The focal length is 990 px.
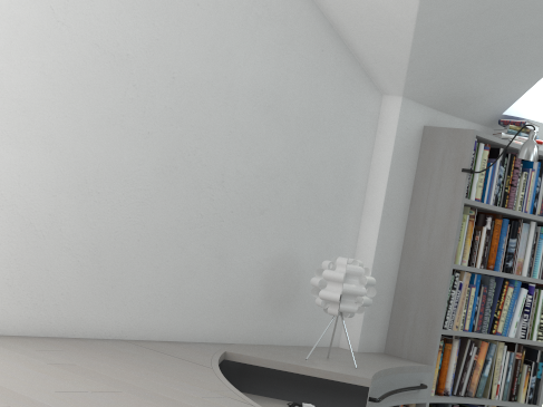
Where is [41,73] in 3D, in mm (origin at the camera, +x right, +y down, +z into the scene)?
(-904, -514, 3927)

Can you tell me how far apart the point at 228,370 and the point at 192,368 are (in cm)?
71

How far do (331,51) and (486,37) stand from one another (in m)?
0.83

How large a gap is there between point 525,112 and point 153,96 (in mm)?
2775

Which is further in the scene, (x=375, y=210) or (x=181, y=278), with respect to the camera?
(x=375, y=210)

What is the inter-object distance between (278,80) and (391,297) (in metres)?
1.56

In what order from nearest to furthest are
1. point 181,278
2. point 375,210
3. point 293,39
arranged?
point 181,278 < point 293,39 < point 375,210

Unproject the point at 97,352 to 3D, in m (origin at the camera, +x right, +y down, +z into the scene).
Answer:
(-0.68, 0.59, 3.91)

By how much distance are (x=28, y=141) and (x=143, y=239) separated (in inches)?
29.9

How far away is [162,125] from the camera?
175 inches

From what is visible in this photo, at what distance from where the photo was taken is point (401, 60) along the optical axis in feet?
17.3

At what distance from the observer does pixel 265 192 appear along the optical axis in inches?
198

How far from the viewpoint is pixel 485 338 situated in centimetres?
585

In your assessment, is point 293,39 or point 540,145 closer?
point 293,39

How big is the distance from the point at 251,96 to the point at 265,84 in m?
0.12

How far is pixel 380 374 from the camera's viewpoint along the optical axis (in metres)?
4.94

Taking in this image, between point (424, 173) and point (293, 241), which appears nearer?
point (293, 241)

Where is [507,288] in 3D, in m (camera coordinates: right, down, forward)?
(1.44, 0.51, 5.96)

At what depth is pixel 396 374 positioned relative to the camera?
520cm

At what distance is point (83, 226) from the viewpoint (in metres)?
4.17

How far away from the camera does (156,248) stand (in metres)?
4.50

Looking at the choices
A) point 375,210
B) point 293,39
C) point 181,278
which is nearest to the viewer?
point 181,278

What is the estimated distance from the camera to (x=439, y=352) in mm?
5681
